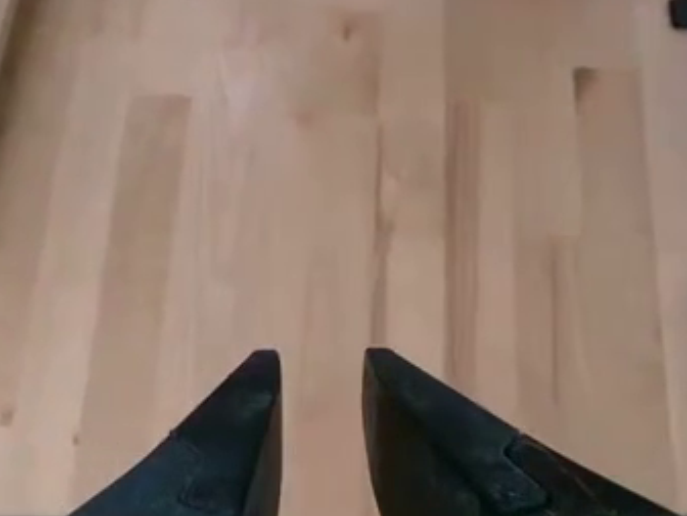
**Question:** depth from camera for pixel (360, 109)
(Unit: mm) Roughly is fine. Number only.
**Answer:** 493

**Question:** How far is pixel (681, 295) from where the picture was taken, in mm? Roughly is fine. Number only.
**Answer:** 464

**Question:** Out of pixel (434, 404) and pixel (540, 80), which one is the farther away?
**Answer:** pixel (540, 80)

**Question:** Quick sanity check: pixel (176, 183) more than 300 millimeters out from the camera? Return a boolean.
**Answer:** True

